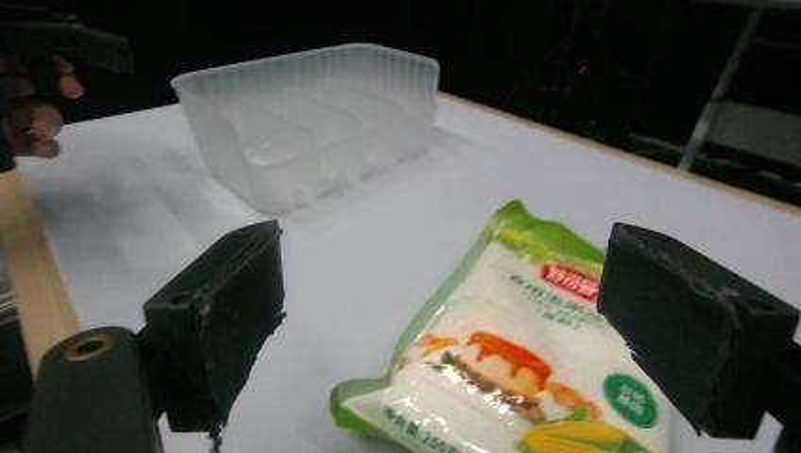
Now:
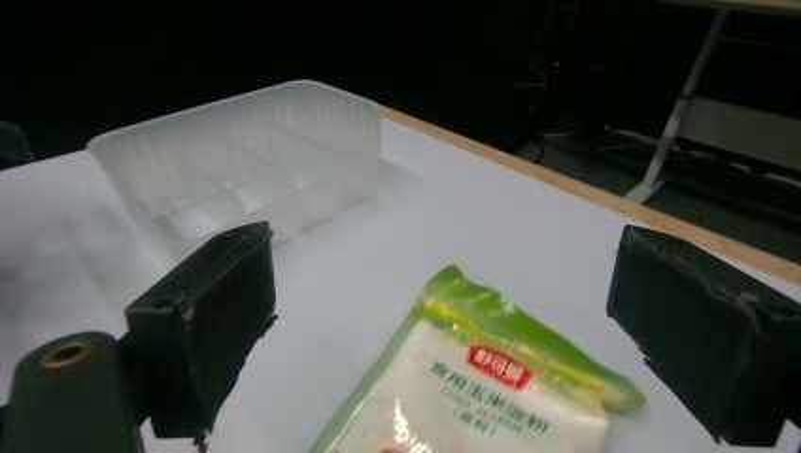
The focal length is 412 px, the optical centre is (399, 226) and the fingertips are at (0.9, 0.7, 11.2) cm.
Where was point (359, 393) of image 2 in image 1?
[444, 293]
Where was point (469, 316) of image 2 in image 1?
[539, 241]
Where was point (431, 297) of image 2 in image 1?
[500, 224]
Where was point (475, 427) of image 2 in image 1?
[558, 323]
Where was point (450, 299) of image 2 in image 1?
[518, 228]
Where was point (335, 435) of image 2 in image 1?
[426, 322]
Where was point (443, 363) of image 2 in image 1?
[519, 275]
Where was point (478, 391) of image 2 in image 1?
[556, 299]
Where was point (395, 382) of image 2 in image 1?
[478, 284]
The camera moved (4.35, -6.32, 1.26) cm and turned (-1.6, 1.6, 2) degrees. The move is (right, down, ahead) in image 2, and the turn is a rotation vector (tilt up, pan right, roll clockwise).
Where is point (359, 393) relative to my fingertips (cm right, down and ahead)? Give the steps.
Same point in image 1: (444, 293)
Lens distortion: small
Without the rotation = (444, 293) rotated by (1.6, -1.6, -2) degrees = (434, 280)
Disparity in y = 280 - 393 = -113 px
Pixels from centre = 280 - 226 = 54 px
Depth = (focal length × move down - pixels from centre × move ahead) / disparity = (412 × (-6.32) - 54 × 1.26) / (-113) = (-2603.84 - 68.04) / (-113) = -2671.88 / (-113) = 23.6 cm
Right of the camera = (x - centre x) × depth / focal length = (359 - 399) × 23.6 / 412 = -2.3 cm
Down from the camera = (y - centre y) × depth / focal length = (393 - 226) × 23.6 / 412 = 9.6 cm
From the fingertips = (right, down, depth) - fingertips = (-2.3, 9.6, 23.6) - (0.9, 0.7, 11.2) = (-3.2, 8.9, 12.4) cm
Is that point where the fingertips would close? no
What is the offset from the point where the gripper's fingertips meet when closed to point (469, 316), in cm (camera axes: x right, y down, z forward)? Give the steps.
Same point in image 1: (539, 241)
Lens distortion: small
Without the rotation = (539, 241) rotated by (1.6, -1.6, -2) degrees = (526, 225)
Disparity in y = 225 - 316 = -91 px
Pixels from centre = 225 - 226 = -1 px
Depth = (focal length × move down - pixels from centre × move ahead) / disparity = (412 × (-6.32) - (-1) × 1.26) / (-91) = (-2603.84 - (-1.26)) / (-91) = -2602.58 / (-91) = 28.6 cm
Right of the camera = (x - centre x) × depth / focal length = (469 - 399) × 28.6 / 412 = 4.9 cm
Down from the camera = (y - centre y) × depth / focal length = (316 - 226) × 28.6 / 412 = 6.2 cm
From the fingertips = (right, down, depth) - fingertips = (4.9, 6.2, 28.6) - (0.9, 0.7, 11.2) = (4.0, 5.5, 17.4) cm
Is that point where the fingertips would close? no
